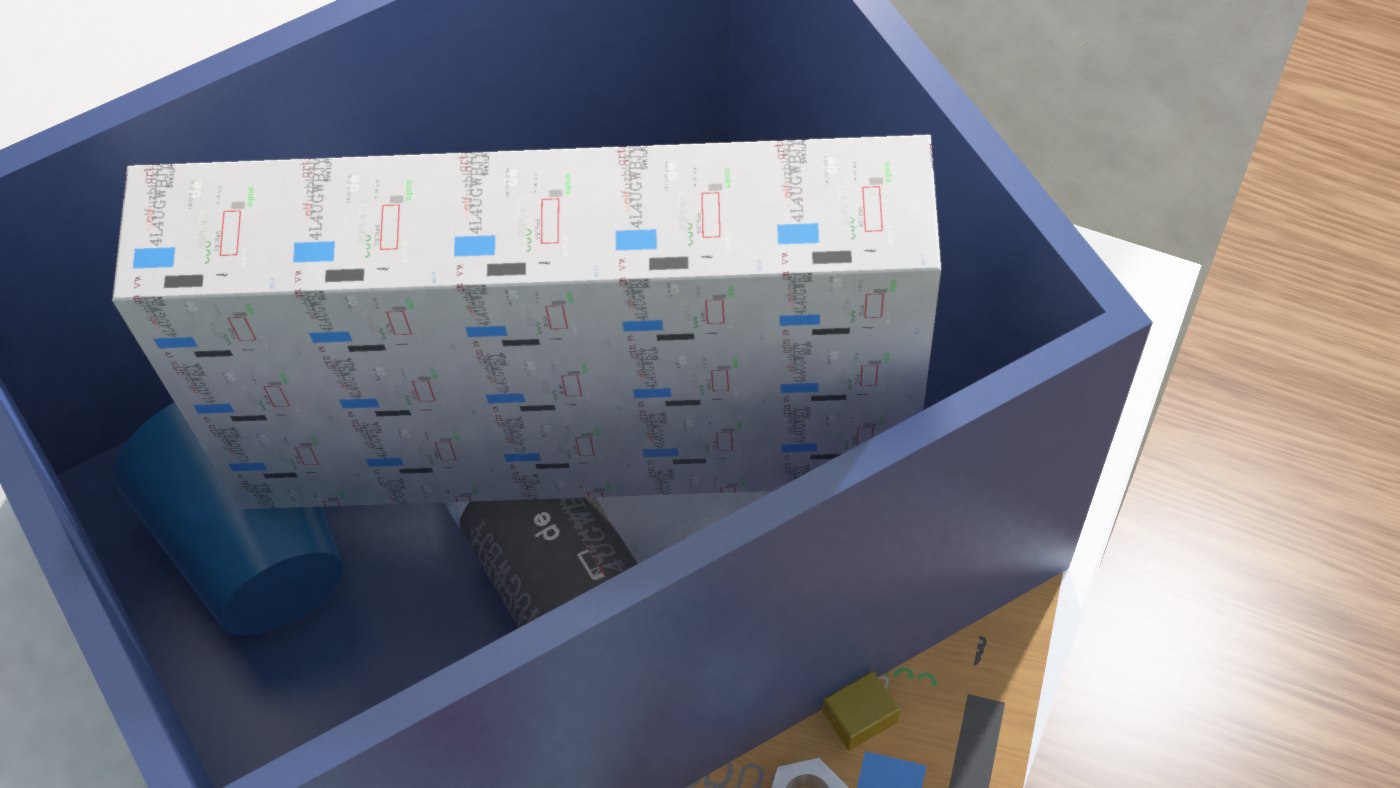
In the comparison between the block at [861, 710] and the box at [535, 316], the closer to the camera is the box.
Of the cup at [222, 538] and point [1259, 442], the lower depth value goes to the cup at [222, 538].
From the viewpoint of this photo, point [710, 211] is seventy-six centimetres away.
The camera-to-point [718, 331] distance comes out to seventy-nine centimetres.
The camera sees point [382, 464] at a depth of eighty-nine centimetres.
